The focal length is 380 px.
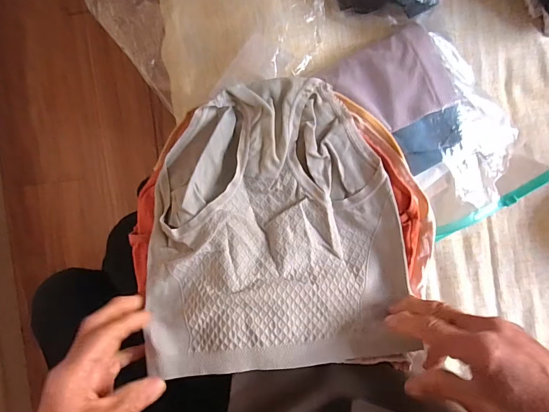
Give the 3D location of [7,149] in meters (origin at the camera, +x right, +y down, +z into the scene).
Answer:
(-0.678, -0.143, 0.952)

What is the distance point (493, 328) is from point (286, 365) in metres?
0.181

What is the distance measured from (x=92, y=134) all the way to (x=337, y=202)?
78.4 centimetres

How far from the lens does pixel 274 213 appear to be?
389 mm

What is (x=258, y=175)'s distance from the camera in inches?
14.76

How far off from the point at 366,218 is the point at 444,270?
0.421 feet

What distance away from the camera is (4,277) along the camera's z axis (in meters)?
0.937

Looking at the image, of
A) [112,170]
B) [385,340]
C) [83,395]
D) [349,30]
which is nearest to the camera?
[83,395]

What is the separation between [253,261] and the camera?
376 mm

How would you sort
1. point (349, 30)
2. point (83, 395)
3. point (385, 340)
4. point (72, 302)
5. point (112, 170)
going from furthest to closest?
point (112, 170) → point (72, 302) → point (349, 30) → point (385, 340) → point (83, 395)

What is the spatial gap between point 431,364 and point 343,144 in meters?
0.231

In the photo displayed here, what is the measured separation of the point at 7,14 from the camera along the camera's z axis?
3.031ft

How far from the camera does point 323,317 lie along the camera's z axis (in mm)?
371

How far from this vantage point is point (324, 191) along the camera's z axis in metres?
0.378

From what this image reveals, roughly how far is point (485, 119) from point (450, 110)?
0.053 meters

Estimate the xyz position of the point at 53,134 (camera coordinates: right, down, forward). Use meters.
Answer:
(-0.559, -0.182, 0.949)

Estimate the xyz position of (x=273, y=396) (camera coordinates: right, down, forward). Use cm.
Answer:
(-0.1, 18.0, 35.3)

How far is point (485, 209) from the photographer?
0.394 metres

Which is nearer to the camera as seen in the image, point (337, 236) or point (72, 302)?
point (337, 236)

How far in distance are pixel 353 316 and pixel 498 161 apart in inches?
8.82

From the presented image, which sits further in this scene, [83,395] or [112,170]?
[112,170]

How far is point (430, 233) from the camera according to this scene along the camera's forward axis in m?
0.395

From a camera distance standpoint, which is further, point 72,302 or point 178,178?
point 72,302
